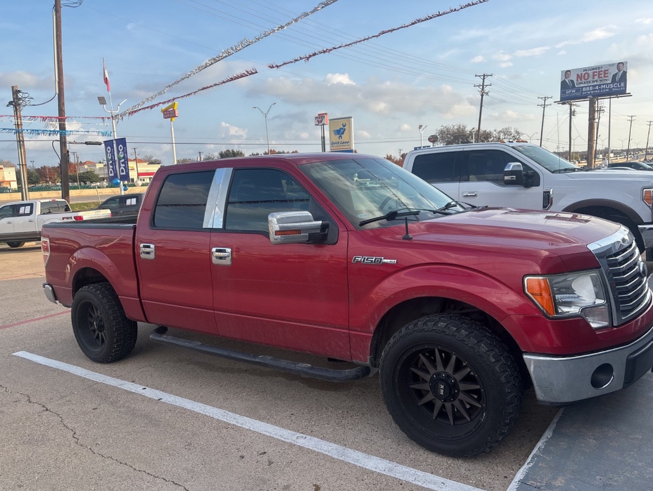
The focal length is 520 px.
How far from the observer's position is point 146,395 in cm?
438

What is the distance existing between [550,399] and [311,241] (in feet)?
5.66

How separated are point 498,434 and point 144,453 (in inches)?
88.4

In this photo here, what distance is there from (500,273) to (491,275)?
0.05 metres

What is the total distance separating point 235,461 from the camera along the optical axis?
3.25m

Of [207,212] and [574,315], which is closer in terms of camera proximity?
[574,315]

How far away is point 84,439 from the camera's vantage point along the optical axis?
3.65 meters

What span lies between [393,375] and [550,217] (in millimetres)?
1608

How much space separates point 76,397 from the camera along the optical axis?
440 cm

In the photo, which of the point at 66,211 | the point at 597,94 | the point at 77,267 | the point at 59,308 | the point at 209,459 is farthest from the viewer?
the point at 597,94

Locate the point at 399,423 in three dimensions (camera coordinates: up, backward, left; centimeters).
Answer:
(-113, -328, -46)

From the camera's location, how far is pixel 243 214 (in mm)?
4078

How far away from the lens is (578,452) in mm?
3018

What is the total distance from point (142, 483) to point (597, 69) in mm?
62962

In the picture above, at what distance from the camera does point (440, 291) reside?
3.05 metres

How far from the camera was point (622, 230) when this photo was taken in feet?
11.4

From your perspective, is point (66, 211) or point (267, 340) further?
point (66, 211)

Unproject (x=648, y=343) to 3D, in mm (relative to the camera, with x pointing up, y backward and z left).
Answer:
(-583, -3070, -1911)

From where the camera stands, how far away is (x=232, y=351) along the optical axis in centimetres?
422

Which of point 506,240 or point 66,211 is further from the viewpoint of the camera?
point 66,211

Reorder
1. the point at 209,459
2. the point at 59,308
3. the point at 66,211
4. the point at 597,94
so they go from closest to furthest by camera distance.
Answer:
the point at 209,459
the point at 59,308
the point at 66,211
the point at 597,94

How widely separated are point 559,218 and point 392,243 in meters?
1.29

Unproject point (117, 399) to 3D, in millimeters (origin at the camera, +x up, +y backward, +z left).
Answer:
(-1285, -4316, 1745)
